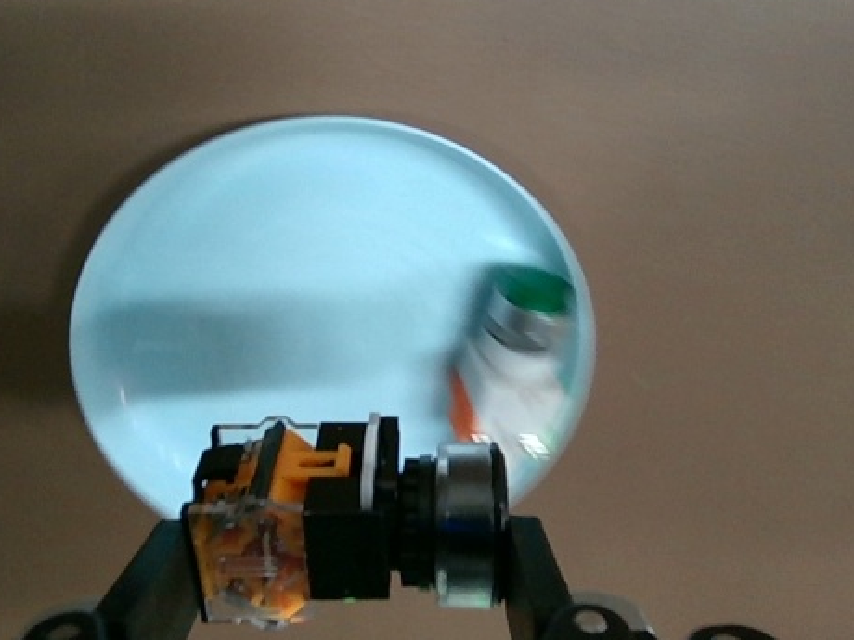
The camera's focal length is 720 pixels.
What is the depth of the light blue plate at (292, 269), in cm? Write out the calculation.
Real size ≈ 17.7 cm
Edge pixels: (71, 347), (573, 253)
Apparent size = √((573 − 71)² + (347 − 253)²) = 511 px
Depth = focal length × real size ÷ apparent size = 720 × 17.7 ÷ 511 = 24.9 cm
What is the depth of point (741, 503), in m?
0.329
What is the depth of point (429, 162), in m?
0.240
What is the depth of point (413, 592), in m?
0.335
